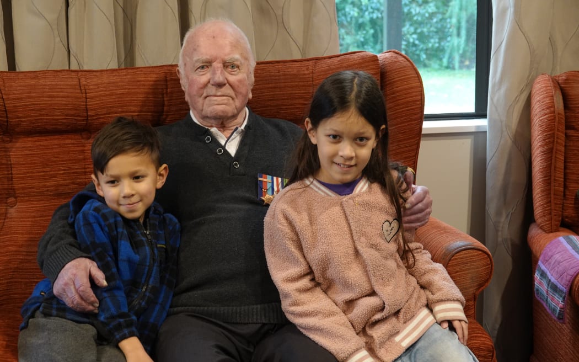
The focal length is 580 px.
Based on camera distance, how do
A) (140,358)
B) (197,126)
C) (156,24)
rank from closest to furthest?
(140,358) < (197,126) < (156,24)

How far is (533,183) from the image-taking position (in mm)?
2076

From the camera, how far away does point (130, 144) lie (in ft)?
4.78

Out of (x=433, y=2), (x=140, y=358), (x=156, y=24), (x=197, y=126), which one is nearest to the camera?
(x=140, y=358)

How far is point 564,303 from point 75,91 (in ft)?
5.23

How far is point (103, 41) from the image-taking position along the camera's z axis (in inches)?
80.4

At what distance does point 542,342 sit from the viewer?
2037 millimetres

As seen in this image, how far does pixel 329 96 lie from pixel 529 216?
1.34 m

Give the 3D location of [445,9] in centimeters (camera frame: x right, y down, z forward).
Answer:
(72, -79, 269)

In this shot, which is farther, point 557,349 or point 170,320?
point 557,349

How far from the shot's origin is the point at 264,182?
171 centimetres

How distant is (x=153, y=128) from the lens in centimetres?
160

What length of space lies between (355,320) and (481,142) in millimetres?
1342

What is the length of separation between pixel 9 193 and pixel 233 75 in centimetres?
78

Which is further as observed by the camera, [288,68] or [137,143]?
[288,68]

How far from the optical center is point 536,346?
211 centimetres

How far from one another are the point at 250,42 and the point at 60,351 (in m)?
1.27

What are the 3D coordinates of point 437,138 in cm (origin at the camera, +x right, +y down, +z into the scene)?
(61, -18, 242)

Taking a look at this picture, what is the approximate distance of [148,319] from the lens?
4.79ft

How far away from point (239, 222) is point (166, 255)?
0.71 ft

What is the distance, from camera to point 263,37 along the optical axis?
2.25m

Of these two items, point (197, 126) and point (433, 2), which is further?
point (433, 2)

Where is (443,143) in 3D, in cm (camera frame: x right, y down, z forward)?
(64, -16, 242)
